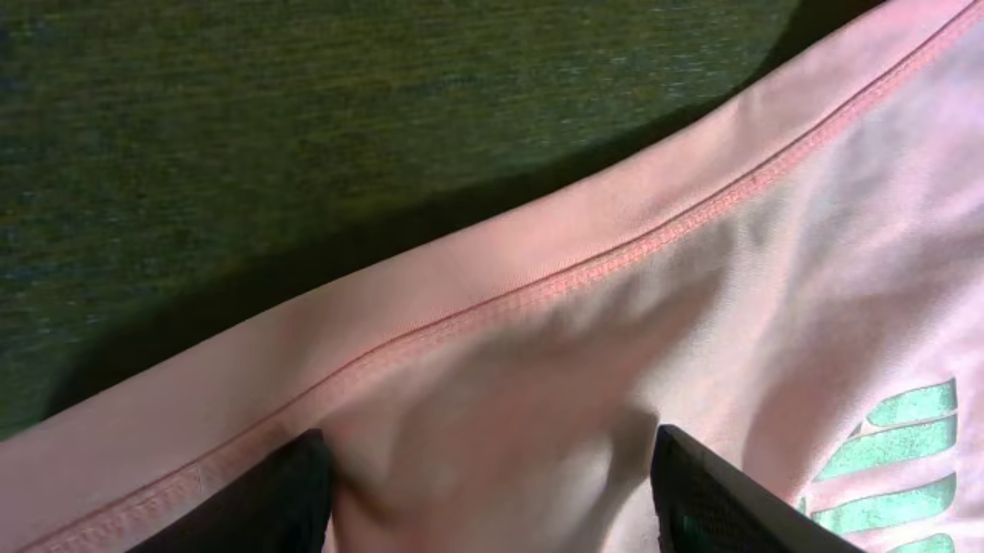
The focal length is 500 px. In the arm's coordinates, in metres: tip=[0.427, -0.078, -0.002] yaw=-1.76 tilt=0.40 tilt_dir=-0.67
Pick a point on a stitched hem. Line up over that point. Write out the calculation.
Stitched hem: pixel (508, 300)
Where the gripper would land: (483, 441)
Gap right in the picture ≈ 0.005 m
Gap up in the picture ≈ 0.028 m
Picture right, in the arm's axes = (cos(yaw), sin(yaw)) = (cos(-1.76), sin(-1.76)) = (-0.188, -0.982)
Picture up, in the arm's axes = (-sin(yaw), cos(yaw)) = (0.982, -0.188)
Move = gap right · picture right + gap up · picture up = 0.005 · (-0.188, -0.982) + 0.028 · (0.982, -0.188) = (0.027, -0.010) m
Goal = tip + move = (0.427, -0.078) + (0.027, -0.010) = (0.454, -0.088) m
Length of the move = √(0.027² + (-0.010)²) = 0.029 m
Lined up to begin with (within 0.02 m)? 0.029 ≥ 0.02, so no
